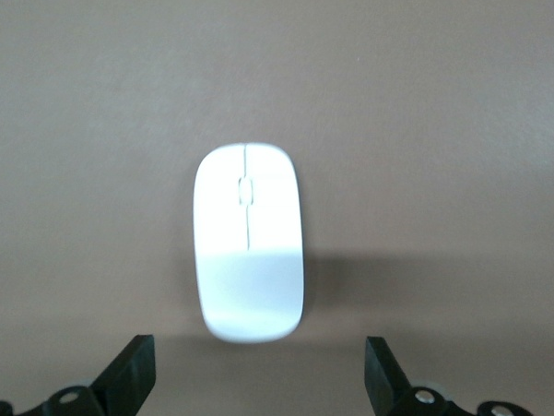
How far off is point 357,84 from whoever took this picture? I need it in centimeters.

21.3 centimeters

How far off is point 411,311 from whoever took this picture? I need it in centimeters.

22.0 centimeters

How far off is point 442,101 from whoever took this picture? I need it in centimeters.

21.5 centimeters

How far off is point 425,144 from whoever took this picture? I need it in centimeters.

21.6 centimeters

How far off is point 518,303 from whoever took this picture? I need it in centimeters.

22.2 centimeters

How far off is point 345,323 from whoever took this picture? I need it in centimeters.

21.9 centimeters

